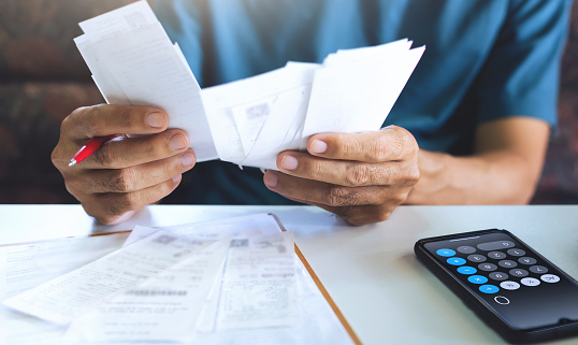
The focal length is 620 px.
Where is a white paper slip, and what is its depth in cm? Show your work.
Location: (156, 304)
Opposite edges: (66, 339), (227, 248)
Size in pixels = √((227 − 66)² + (339 − 248)²) = 185 px
True size ≈ 11.1 cm
Distance from the camera = focal length × true size / size in pixels = 620 × 11.1 / 185 = 37.2 cm
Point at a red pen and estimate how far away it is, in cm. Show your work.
Location: (89, 148)
Opposite edges: (69, 163), (116, 134)
Size in pixels = √((116 − 69)² + (163 − 134)²) = 55 px
True size ≈ 4.2 cm
Distance from the camera = focal length × true size / size in pixels = 620 × 4.2 / 55 = 47.3 cm
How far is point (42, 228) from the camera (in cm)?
49.7
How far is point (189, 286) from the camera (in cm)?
39.0
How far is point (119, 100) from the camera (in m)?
0.455
